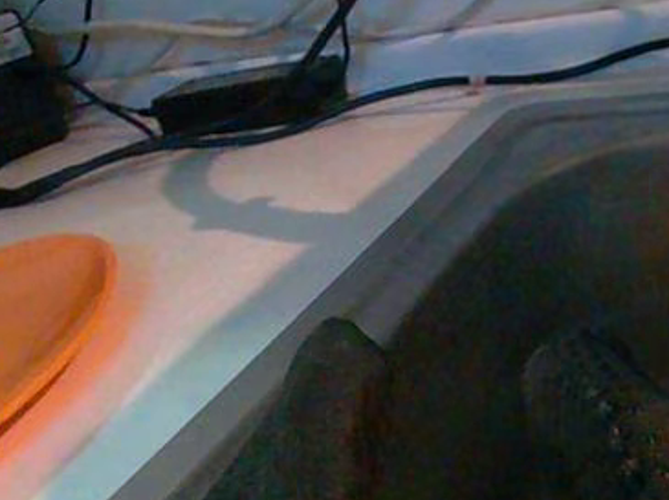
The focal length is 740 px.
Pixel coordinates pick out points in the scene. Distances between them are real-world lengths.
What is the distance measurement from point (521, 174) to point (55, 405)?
21.7 cm

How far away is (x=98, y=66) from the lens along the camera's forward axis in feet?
2.084

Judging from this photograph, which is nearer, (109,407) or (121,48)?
(109,407)

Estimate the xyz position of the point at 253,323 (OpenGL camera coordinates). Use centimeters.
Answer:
(-2.9, -2.7, -26.8)

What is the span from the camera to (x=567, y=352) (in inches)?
3.46

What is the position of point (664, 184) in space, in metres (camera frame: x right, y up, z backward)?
(0.158, 0.032, -0.339)

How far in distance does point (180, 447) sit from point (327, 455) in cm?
14.8

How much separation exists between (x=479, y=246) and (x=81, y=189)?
29.7 cm

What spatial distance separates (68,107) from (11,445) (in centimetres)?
47.1

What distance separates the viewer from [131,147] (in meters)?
0.510

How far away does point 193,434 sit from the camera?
0.209 metres

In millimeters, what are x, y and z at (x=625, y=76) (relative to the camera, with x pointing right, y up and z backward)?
(167, 100, -411)

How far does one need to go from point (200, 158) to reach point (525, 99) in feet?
0.681

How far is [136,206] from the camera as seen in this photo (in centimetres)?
43.2

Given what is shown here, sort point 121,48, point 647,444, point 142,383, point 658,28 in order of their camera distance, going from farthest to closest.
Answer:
point 121,48, point 658,28, point 142,383, point 647,444

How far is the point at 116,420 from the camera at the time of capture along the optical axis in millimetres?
232

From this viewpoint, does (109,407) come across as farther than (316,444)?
Yes

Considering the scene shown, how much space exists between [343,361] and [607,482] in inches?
1.26

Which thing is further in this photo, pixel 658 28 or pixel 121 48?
pixel 121 48

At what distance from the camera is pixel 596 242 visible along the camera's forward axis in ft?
1.111

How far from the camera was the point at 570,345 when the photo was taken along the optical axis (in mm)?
89

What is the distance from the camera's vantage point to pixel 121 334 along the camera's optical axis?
0.288 metres

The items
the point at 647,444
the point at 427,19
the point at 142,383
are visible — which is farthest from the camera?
the point at 427,19
